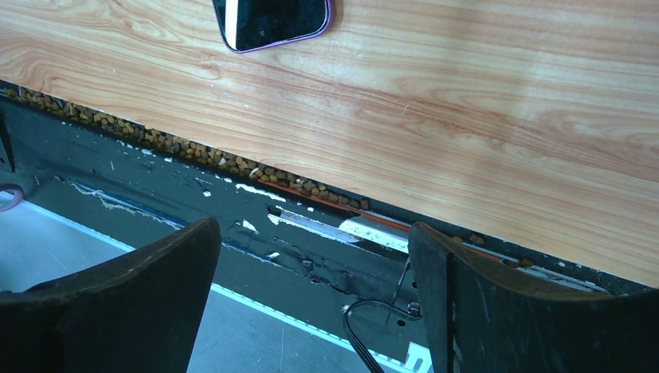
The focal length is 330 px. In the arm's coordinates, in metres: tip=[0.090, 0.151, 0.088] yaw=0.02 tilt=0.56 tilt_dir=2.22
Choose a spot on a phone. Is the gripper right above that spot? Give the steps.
Phone: pixel (262, 23)
Going straight down, the gripper lands at: (358, 165)
Offset right in the image ≈ -0.054 m
Offset up in the image ≈ 0.083 m
Image right, in the arm's axes = (cos(yaw), sin(yaw)) = (cos(0.02), sin(0.02)) = (1.000, 0.020)
Image up, in the arm's axes = (-sin(yaw), cos(yaw)) = (-0.020, 1.000)
Move = offset right × image right + offset up × image up = -0.054 × (1.000, 0.020) + 0.083 × (-0.020, 1.000) = (-0.056, 0.082) m
Target = tip + move = (0.090, 0.151) + (-0.056, 0.082) = (0.034, 0.233) m
Distance to move = √((-0.056)² + 0.082²) = 0.099 m
Lined up (within 0.02 m)? 0.099 ≥ 0.02, so no
